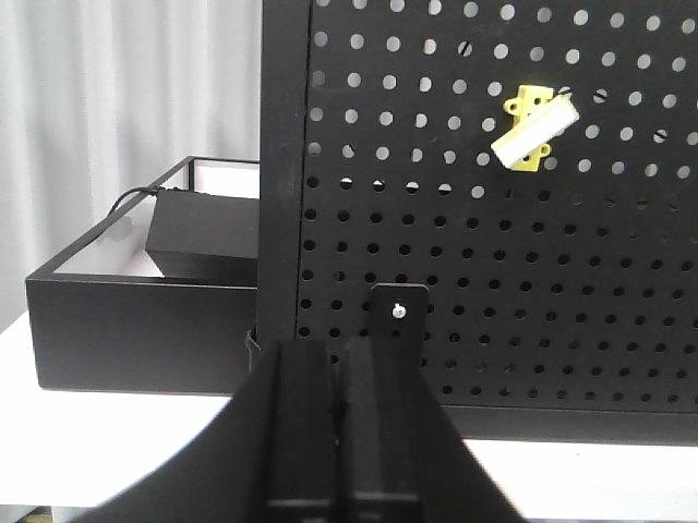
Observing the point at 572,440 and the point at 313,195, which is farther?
the point at 572,440

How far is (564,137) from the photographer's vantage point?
0.811ft

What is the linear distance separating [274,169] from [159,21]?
80.5 cm

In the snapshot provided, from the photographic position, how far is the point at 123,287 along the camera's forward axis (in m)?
0.30

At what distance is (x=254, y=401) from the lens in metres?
0.09

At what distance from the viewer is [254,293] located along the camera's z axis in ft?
0.99

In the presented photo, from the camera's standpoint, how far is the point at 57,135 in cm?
95.3

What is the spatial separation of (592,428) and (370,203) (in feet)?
0.59

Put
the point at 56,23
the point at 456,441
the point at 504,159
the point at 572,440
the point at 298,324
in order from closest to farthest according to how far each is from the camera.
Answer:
the point at 456,441
the point at 504,159
the point at 298,324
the point at 572,440
the point at 56,23

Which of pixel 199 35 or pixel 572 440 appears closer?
pixel 572 440

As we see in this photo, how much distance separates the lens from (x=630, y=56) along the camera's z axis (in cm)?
23.6

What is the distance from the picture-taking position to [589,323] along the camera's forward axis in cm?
27.9

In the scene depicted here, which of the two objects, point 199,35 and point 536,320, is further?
point 199,35

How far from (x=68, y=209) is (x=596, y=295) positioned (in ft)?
3.15

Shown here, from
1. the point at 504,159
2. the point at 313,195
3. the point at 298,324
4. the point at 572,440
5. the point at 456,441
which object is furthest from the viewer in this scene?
the point at 572,440

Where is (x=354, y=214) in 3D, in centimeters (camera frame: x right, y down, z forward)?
(0.9, -1.2, 25.8)

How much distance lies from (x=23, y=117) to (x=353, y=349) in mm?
990

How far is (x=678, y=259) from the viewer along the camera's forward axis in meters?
0.27

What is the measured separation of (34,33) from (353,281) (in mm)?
878

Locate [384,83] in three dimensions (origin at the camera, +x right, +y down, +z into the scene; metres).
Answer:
(0.021, -0.070, 0.241)

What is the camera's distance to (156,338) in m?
0.31

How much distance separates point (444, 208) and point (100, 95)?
2.739 feet

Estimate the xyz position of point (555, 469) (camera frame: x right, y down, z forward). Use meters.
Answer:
(0.118, 0.125, 0.291)
